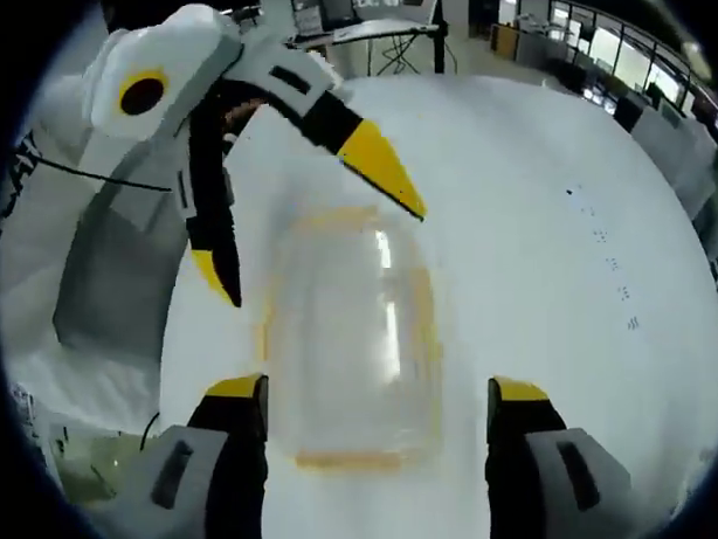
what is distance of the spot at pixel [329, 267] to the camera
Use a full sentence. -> Seen from the camera, the spot at pixel [329, 267] lies at a depth of 0.257 m.
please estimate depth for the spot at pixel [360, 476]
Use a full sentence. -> The spot at pixel [360, 476] appears at a camera distance of 0.156 m.
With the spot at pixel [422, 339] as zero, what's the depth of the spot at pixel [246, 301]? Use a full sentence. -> The extra depth of the spot at pixel [246, 301] over the spot at pixel [422, 339] is 0.047 m.
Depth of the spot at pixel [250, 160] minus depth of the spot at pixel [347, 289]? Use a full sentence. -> How much farther the spot at pixel [250, 160] is than the spot at pixel [347, 289] from the camera: 0.149 m.
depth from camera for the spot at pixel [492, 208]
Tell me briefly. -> The depth of the spot at pixel [492, 208] is 0.261 m.
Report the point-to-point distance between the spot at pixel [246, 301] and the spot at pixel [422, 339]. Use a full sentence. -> In the real scene, the spot at pixel [246, 301] and the spot at pixel [422, 339] are separated by 0.189 m, point to point.
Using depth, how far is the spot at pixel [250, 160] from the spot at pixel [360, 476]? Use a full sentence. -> The distance of the spot at pixel [250, 160] from the spot at pixel [360, 476] is about 0.483 m.
